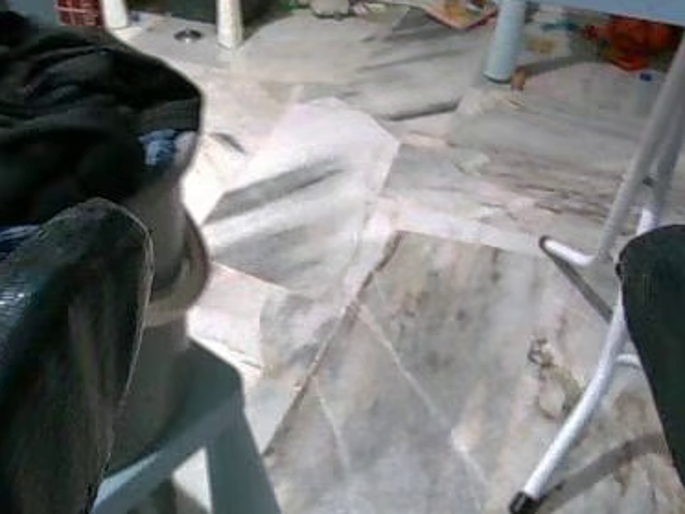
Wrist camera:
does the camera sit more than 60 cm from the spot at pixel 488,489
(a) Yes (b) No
(a)
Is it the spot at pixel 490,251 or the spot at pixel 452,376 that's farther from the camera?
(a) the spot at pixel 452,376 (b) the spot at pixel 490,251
(b)
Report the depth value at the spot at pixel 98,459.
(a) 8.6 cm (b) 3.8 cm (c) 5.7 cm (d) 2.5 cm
(a)
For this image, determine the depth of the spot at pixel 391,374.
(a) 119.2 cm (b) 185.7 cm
(a)
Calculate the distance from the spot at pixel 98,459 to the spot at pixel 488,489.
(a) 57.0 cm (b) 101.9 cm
(b)
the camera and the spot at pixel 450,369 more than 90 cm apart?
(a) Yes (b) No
(a)
